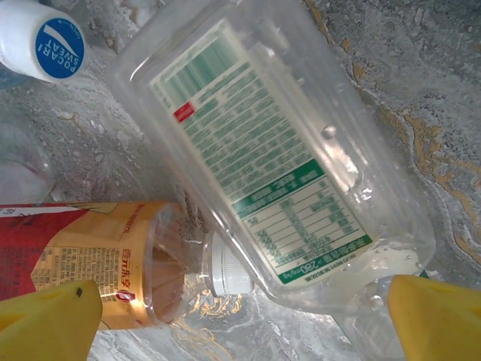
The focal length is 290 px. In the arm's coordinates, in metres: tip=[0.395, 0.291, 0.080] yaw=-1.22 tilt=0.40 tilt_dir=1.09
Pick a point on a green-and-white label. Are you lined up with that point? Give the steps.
Green-and-white label: pixel (264, 165)
Going straight down, the gripper lands at: (276, 232)
Gap right in the picture ≈ 0.007 m (measured parallel to the ground, though from here the point appears left of the landing spot)
Gap up in the picture ≈ 0.041 m
Picture right, in the arm's axes = (cos(yaw), sin(yaw)) = (cos(-1.22), sin(-1.22)) = (0.344, -0.939)
Picture up, in the arm's axes = (-sin(yaw), cos(yaw)) = (0.939, 0.344)
Move = gap right × picture right + gap up × picture up = 0.007 × (0.344, -0.939) + 0.041 × (0.939, 0.344) = (0.041, 0.008) m
New position = tip + move = (0.395, 0.291) + (0.041, 0.008) = (0.436, 0.299) m
Distance to move = √(0.041² + 0.008²) = 0.042 m
Lined up (within 0.02 m)? 0.042 ≥ 0.02, so no
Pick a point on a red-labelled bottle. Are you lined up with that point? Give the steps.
Red-labelled bottle: pixel (91, 255)
Going straight down, the gripper lands at: (276, 232)
Gap right in the picture ≈ -0.066 m
Gap up in the picture ≈ 0.003 m
Picture right, in the arm's axes = (cos(yaw), sin(yaw)) = (cos(-1.22), sin(-1.22)) = (0.344, -0.939)
Picture up, in the arm's axes = (-sin(yaw), cos(yaw)) = (0.939, 0.344)
Move = gap right × picture right + gap up × picture up = -0.066 × (0.344, -0.939) + 0.003 × (0.939, 0.344) = (-0.020, 0.063) m
New position = tip + move = (0.395, 0.291) + (-0.020, 0.063) = (0.375, 0.354) m
Distance to move = √((-0.020)² + 0.063²) = 0.066 m
Lined up (within 0.02 m)? 0.066 ≥ 0.02, so no
